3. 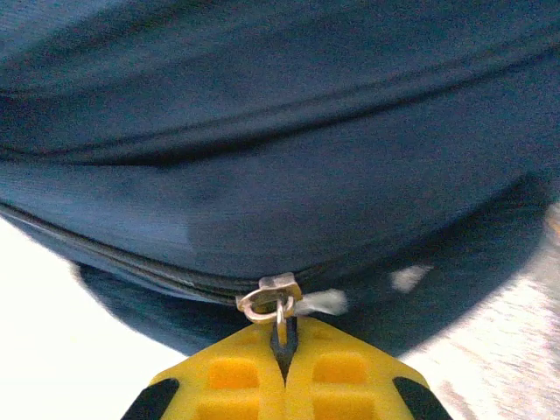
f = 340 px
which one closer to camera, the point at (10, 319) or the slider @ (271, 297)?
The slider @ (271, 297) is closer to the camera.
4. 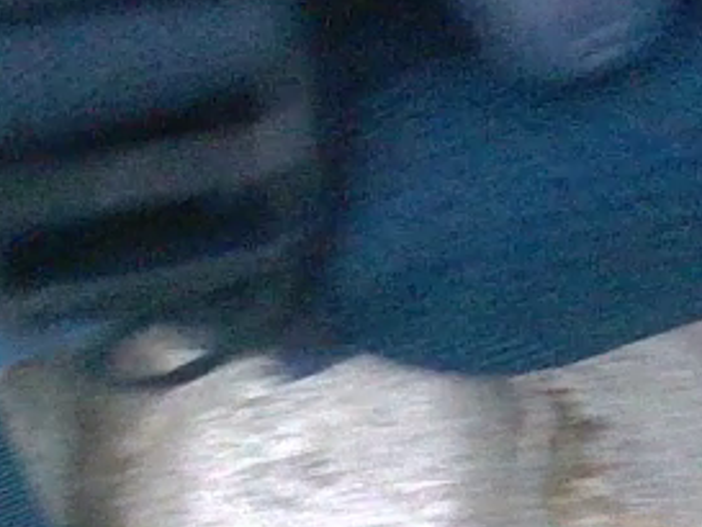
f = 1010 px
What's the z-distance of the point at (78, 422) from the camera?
The point at (78, 422) sits about 0.194 metres away.
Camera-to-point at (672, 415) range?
Approximately 0.170 metres.
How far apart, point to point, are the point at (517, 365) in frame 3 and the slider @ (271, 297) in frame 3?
Looks like 0.111 metres.
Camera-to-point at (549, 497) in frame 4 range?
I'd estimate 0.169 metres.
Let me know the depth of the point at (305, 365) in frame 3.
0.068 metres, roughly.
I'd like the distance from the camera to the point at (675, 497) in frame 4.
Depth: 0.165 metres.
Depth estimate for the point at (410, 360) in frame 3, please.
It's about 0.145 metres away.
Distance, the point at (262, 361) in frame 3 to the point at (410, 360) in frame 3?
0.101 metres
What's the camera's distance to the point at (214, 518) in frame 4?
0.181 metres from the camera.
